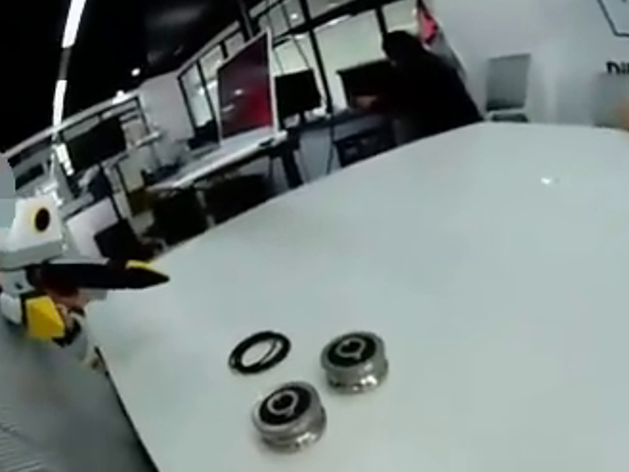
Say whether pixel [90, 381] sits closer to the lens than pixel [220, 465] does. (Y/N) -> N
Pick the nearer of pixel [71, 107] and pixel [448, 186]. -> That's pixel [448, 186].
Estimate the camera's range to pixel [83, 195]. -> It's about 3068 millimeters away.
